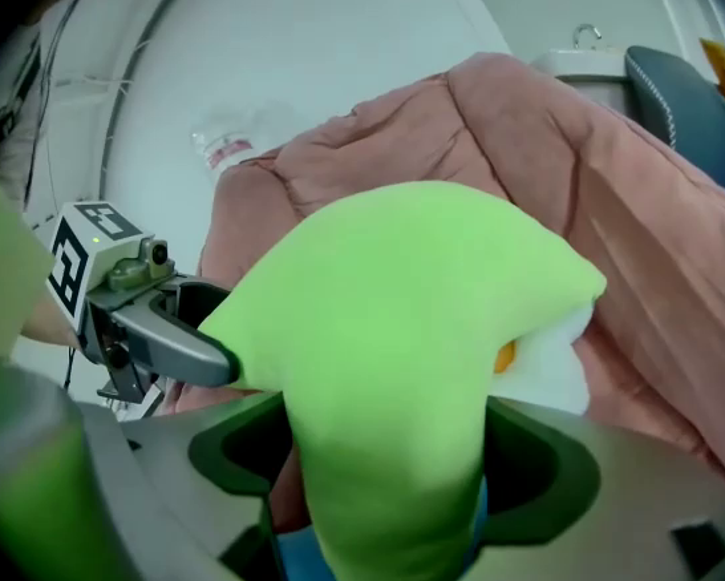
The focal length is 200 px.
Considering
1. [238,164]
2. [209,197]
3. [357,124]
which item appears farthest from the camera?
[209,197]

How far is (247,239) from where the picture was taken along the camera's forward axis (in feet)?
0.979

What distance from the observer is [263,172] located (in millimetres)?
358

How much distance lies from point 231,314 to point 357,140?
0.342 m

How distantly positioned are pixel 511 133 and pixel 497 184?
8.3cm

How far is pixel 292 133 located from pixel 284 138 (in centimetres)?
4.3

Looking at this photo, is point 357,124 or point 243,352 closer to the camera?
point 243,352

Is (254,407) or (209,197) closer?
(254,407)

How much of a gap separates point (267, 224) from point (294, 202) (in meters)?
0.069

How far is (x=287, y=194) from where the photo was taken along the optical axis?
352 millimetres

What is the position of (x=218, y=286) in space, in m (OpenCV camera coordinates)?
(-0.147, -0.005, 0.185)

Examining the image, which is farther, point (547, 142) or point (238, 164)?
point (238, 164)

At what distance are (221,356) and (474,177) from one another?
1.270 ft

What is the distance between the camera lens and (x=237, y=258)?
283mm

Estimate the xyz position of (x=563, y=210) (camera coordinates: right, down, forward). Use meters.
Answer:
(0.256, -0.108, 0.178)

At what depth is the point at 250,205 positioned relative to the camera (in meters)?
0.326

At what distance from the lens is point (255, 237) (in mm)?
303

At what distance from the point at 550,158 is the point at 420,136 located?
204 millimetres

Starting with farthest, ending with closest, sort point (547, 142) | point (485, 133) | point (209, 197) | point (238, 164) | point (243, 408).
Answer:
point (209, 197) > point (238, 164) > point (485, 133) > point (547, 142) > point (243, 408)

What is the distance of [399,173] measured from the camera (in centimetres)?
30.7

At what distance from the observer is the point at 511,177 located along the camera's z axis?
0.234 metres

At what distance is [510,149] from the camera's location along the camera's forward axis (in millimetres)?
220

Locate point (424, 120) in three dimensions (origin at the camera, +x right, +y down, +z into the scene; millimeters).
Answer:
(98, -294, 278)
